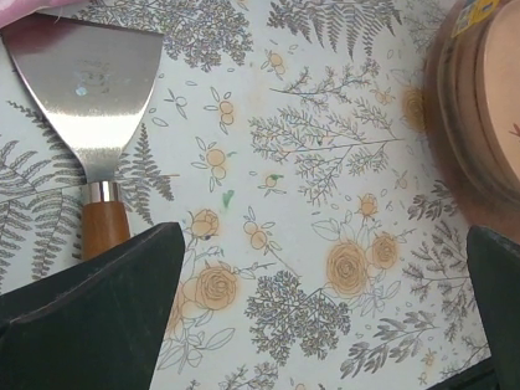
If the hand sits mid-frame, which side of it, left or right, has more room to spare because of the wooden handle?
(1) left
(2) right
2

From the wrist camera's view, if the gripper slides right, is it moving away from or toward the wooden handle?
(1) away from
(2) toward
1

